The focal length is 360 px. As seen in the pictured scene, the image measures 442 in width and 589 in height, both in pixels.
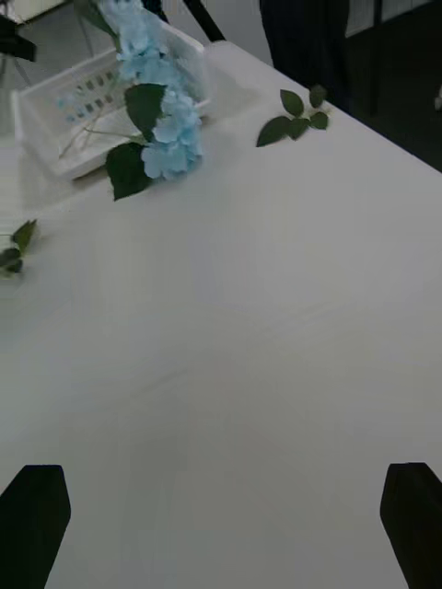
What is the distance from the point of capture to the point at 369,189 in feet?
1.583

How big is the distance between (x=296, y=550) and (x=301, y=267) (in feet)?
0.928

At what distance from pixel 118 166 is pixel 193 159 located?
13.0 centimetres

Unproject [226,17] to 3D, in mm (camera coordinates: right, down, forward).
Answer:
(56, -1608, 2061)

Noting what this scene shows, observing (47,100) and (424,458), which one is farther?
(47,100)

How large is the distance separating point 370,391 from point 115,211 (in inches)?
18.72

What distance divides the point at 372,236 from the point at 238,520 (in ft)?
1.111

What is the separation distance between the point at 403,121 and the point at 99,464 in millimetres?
1931

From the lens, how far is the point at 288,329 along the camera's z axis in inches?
15.33

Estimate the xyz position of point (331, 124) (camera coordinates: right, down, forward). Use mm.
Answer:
(191, -283, 594)

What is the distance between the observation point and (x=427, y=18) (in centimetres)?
222.0

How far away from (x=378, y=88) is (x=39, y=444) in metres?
2.084

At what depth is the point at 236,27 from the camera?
2.115 m

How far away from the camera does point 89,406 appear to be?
1.304 feet

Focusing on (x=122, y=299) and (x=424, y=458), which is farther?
(x=122, y=299)

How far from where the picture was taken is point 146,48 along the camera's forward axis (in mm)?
656

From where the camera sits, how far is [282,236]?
0.473 metres

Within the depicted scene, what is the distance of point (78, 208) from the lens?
0.643 meters

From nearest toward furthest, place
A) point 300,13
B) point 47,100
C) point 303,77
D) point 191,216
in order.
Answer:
1. point 191,216
2. point 47,100
3. point 300,13
4. point 303,77

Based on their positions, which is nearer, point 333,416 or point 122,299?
point 333,416

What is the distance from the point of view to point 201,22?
40.64 inches

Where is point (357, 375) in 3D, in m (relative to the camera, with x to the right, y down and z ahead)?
(0.134, 0.075, 0.341)

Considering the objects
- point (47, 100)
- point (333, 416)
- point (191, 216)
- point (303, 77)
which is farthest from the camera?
point (303, 77)
